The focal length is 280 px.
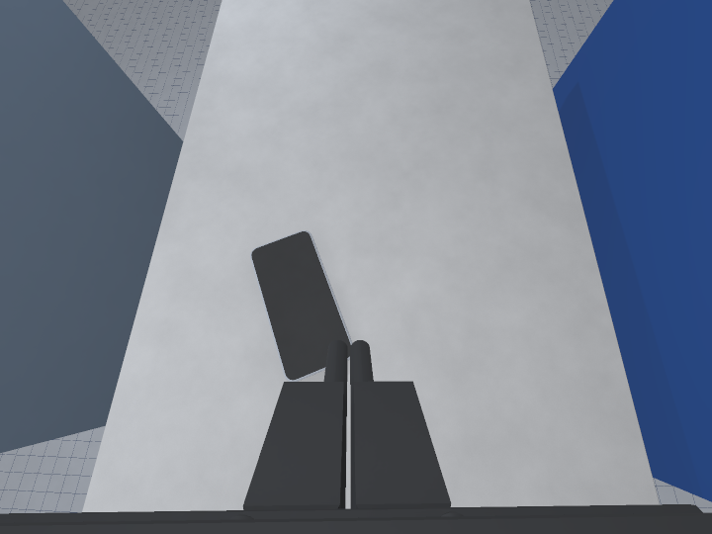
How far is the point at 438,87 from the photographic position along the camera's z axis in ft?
1.29

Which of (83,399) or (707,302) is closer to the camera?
(707,302)

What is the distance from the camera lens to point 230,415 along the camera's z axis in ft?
0.89

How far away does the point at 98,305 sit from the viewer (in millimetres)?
599

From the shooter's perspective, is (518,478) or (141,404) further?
(141,404)

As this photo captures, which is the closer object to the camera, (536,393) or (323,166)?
(536,393)

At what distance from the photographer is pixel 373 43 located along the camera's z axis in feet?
1.40

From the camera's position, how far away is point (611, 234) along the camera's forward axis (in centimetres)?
49.7

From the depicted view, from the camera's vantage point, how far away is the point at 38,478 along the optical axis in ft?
3.22

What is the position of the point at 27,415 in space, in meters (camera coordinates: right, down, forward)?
(-0.567, 0.256, 0.476)

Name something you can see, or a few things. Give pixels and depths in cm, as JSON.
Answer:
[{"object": "phone", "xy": [299, 304], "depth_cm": 29.5}]

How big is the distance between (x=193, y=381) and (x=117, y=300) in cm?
53.3

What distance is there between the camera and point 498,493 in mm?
243

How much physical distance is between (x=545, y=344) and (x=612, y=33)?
0.61m

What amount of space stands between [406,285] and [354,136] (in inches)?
8.43

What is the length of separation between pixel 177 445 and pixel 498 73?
60.0 cm

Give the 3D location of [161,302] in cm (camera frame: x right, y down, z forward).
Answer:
(-21.8, 3.9, 31.1)

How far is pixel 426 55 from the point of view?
0.41m
